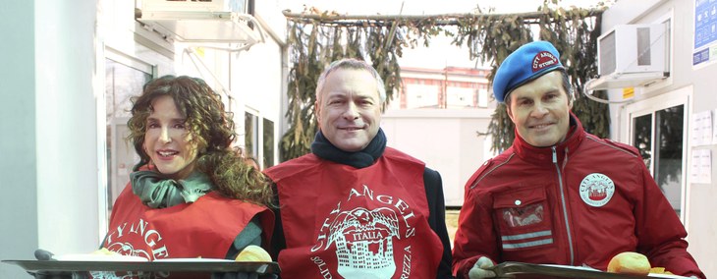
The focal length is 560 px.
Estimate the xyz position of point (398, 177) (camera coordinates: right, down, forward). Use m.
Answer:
(0.14, 0.13, 1.96)

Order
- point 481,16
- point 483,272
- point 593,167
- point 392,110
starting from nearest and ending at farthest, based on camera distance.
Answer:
point 483,272 → point 593,167 → point 481,16 → point 392,110

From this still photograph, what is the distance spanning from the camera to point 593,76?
23.6 ft

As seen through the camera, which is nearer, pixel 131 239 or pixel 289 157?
pixel 131 239

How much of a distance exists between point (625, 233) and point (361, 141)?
92 centimetres

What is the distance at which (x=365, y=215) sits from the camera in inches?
71.8

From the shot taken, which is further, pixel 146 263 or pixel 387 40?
pixel 387 40

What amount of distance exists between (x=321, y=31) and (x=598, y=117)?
3.79 m

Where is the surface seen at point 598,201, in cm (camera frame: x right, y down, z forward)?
(81, 21, 188)

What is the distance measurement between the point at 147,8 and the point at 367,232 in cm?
221

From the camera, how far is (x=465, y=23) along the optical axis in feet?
23.4

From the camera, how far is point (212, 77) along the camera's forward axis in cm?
462

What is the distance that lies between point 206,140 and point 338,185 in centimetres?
46

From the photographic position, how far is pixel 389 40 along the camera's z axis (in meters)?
7.32

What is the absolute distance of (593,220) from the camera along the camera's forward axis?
6.09ft

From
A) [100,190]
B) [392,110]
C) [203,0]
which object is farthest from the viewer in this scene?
[392,110]

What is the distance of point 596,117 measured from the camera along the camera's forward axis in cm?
716

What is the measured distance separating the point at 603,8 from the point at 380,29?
2856mm

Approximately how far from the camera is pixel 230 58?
5043 mm

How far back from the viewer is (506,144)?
7277 mm

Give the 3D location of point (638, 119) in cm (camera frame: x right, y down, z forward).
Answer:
(314, -23, 624)

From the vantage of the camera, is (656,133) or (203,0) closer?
(203,0)

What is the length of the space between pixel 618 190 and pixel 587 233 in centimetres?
20
